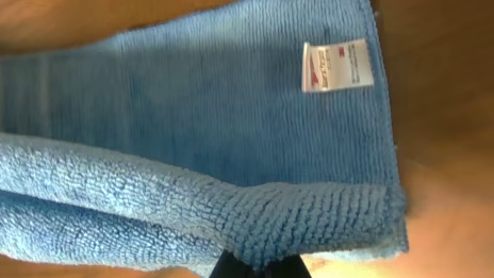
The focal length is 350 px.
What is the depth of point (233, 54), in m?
0.179
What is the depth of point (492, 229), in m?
0.135
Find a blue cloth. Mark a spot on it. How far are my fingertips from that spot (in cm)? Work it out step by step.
Where the fingertips would meet: at (252, 250), depth ~ 9.5 cm
Blue cloth: at (134, 108), depth ~ 20.3 cm
Ahead = object depth - fingertip depth = 20.3 - 9.5 = 10.8 cm
Right of the fingertips ~ -7.0 cm
Down from the fingertips ~ -4.4 cm
Total distance = sqrt(ahead**2 + right**2 + down**2) = sqrt(10.8**2 + (-7.0)**2 + (-4.4)**2) = 13.6 cm
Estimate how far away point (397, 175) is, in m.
0.147
